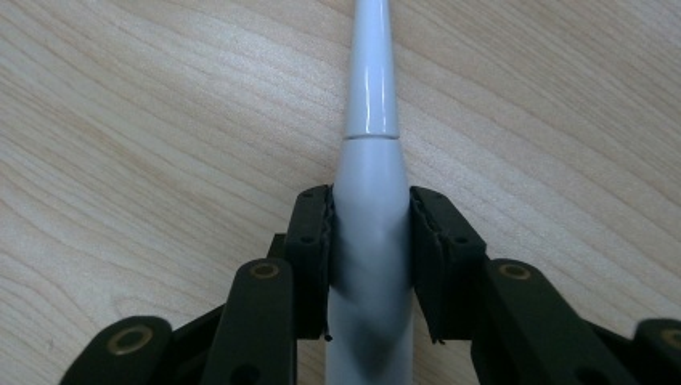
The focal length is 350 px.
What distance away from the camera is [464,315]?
0.074 meters

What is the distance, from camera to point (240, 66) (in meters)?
0.111

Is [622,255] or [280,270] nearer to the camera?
[280,270]

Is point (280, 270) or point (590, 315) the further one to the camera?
point (590, 315)

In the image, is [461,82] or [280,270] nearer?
[280,270]

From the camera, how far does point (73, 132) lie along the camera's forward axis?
11.2cm

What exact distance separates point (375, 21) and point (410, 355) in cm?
8.3

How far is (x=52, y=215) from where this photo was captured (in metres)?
0.113

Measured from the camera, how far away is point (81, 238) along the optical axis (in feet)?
0.371

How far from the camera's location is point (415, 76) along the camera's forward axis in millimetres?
110

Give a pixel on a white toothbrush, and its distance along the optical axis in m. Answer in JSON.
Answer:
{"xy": [370, 161], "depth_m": 0.084}

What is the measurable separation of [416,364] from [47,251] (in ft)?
0.414

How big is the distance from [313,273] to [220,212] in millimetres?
53

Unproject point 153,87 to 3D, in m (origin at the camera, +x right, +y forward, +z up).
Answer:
(-0.060, 0.111, 0.034)

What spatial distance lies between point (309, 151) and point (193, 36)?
0.171ft

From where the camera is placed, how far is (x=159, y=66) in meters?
0.111

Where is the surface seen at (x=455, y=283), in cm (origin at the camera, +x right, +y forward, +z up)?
(2.4, 7.1, -1.9)

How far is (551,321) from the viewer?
5.5 centimetres
